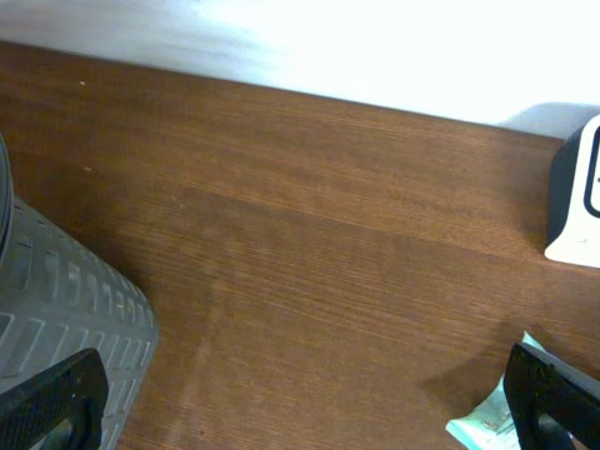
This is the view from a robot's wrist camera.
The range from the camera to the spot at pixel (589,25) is 31.8 centimeters.
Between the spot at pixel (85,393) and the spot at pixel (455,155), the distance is 43.5 centimeters.
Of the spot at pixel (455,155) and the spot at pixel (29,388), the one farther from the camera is the spot at pixel (455,155).
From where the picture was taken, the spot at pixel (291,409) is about 37.2 centimeters away.
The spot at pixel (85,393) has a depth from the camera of 8.8 centimeters.
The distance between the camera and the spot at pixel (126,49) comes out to 51.4 centimeters.
